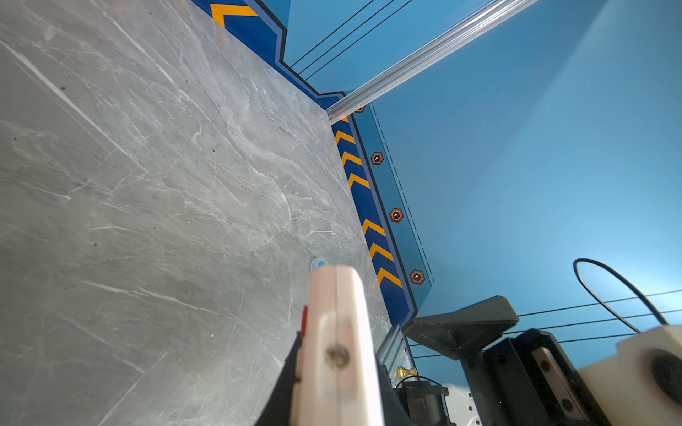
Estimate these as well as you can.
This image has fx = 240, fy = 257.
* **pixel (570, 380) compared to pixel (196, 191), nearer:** pixel (570, 380)
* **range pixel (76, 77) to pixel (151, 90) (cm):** 7.1
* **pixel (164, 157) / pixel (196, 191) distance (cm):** 5.0
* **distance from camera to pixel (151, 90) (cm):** 29.6
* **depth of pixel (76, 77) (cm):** 23.2
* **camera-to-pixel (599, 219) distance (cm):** 58.3
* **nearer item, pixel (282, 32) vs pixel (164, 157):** pixel (164, 157)
